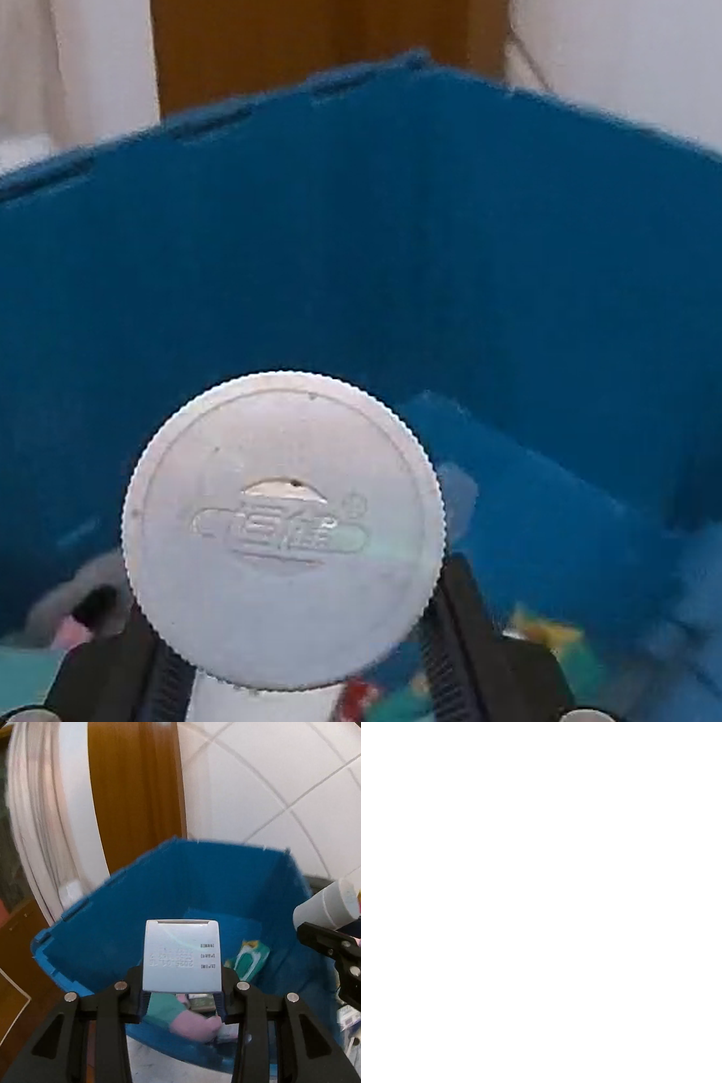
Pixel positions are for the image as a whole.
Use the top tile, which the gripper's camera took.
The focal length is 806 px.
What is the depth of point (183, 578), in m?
0.087
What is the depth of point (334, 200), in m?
0.565
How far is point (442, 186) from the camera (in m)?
0.626
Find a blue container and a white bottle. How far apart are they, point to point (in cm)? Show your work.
Blue container: pixel (588, 310), depth ≈ 57.2 cm
White bottle: pixel (284, 532), depth ≈ 8.8 cm
Offset across the image ≈ 21.7 cm
Depth offset = 57.2 - 8.8 = 48.4 cm
Straight-line distance = √(offset across the image² + depth offset²) = √(21.7² + 48.4²) = 53.0 cm
